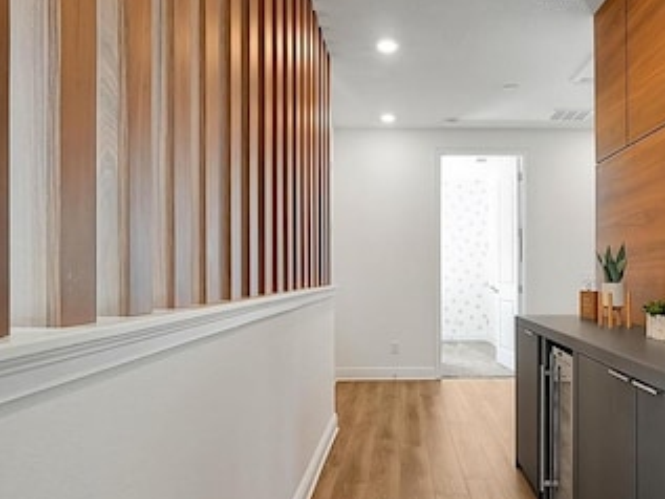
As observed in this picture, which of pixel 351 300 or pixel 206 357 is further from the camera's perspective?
pixel 351 300

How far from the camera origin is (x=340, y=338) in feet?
20.7

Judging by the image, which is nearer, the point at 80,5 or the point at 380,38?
the point at 80,5

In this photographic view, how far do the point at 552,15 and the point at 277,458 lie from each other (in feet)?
8.66

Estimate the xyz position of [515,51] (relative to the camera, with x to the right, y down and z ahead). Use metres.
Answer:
(1.15, -1.24, 4.01)

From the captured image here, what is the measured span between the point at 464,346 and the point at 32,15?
833cm

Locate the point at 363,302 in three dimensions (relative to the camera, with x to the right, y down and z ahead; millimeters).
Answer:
(327, 523, 6328)

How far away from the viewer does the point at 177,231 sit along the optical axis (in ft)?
4.80

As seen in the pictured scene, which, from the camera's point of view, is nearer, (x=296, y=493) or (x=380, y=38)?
(x=296, y=493)

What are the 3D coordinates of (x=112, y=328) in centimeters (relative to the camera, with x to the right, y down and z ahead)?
(-32, 12, 102)

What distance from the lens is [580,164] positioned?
622 cm

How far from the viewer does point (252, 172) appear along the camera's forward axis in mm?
2197

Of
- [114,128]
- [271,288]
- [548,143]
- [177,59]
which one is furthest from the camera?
[548,143]

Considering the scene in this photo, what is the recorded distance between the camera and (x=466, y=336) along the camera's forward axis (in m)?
9.34

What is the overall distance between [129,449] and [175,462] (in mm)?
229

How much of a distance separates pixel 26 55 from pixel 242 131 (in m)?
1.12

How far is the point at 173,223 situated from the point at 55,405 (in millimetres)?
603

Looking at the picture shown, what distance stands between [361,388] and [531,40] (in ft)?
11.0

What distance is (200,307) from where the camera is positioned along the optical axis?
1.55 m

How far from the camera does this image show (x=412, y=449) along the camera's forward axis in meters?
3.79

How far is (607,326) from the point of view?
2.70 m

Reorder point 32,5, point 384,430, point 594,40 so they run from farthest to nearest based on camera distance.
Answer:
point 384,430, point 594,40, point 32,5

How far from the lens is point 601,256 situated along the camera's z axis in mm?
2973
